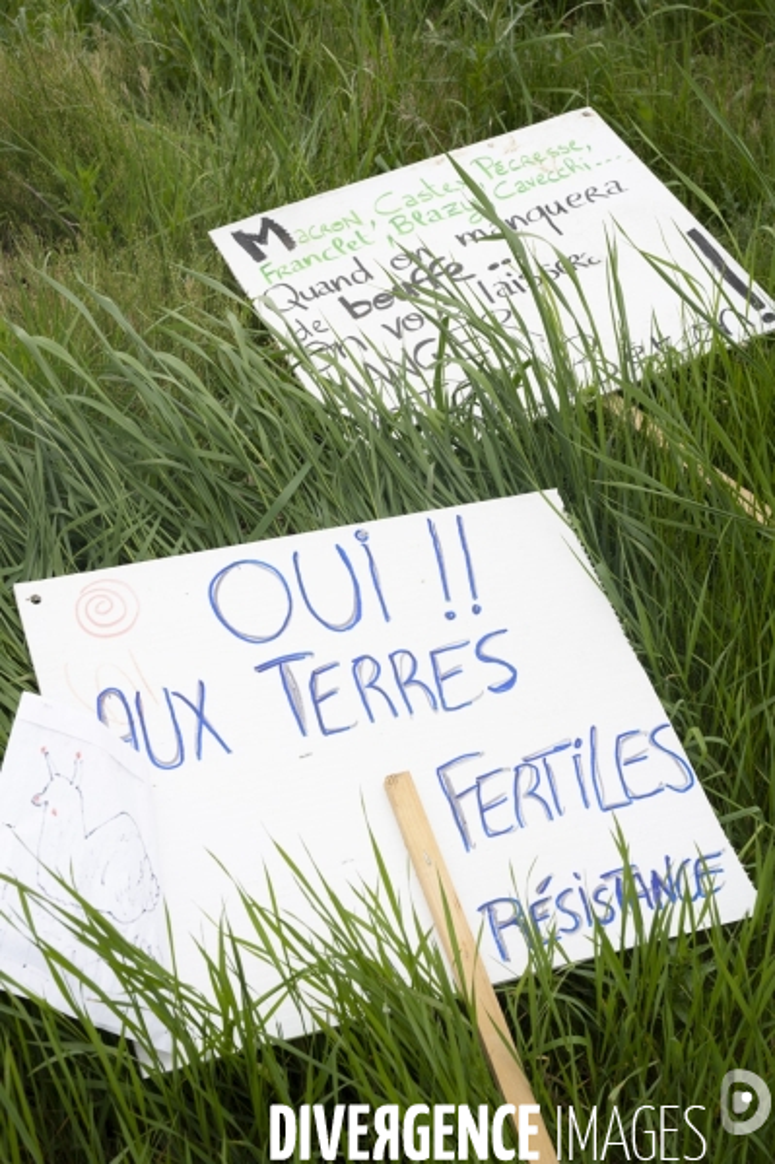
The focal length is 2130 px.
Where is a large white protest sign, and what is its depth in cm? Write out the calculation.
Location: (377, 702)
Edge pixels: (28, 632), (709, 807)
Apparent span = √((709 - 28)² + (807 - 632)²) = 703 px
Physical span ≈ 78.3 cm
Distance from the camera = focal length · physical span / apparent span = 2130 · 78.3 / 703 = 237.2 cm
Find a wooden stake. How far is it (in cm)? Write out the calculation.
Location: (463, 955)
Edge pixels: (393, 776), (544, 1161)
Apparent span = √((544 - 393)² + (1161 - 776)²) = 414 px
Physical span ≈ 42.3 cm
Distance from the camera = focal length · physical span / apparent span = 2130 · 42.3 / 414 = 217.6 cm
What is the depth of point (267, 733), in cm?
234.5
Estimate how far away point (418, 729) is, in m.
2.38
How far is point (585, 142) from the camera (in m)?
3.19
